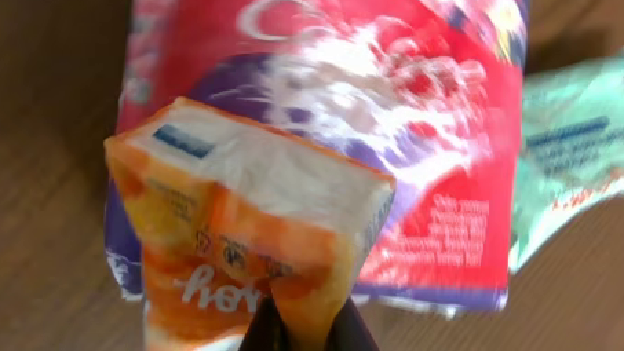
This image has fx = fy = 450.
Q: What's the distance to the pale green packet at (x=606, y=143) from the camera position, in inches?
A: Roughly 7.9 inches.
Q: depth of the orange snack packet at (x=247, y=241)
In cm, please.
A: Roughly 7.8 centimeters.
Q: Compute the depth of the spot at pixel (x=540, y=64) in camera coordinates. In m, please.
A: Roughly 0.231 meters.
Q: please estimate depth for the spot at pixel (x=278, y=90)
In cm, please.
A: Roughly 11.6 centimeters.
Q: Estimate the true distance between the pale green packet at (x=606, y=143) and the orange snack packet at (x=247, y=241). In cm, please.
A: Roughly 18.8 centimeters.
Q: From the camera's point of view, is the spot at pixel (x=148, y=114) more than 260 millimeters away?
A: No.
